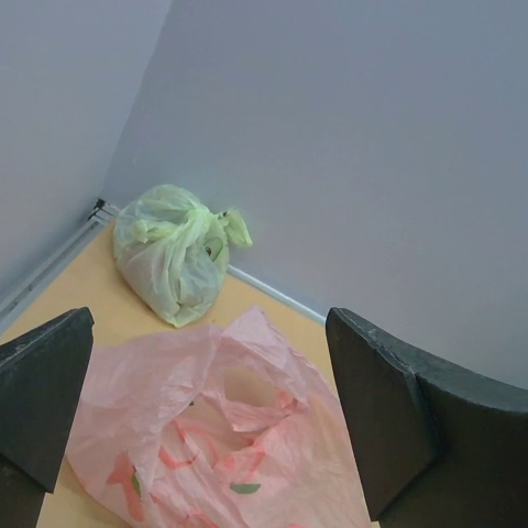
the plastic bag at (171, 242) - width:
21 cm
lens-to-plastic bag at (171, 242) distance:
67 cm
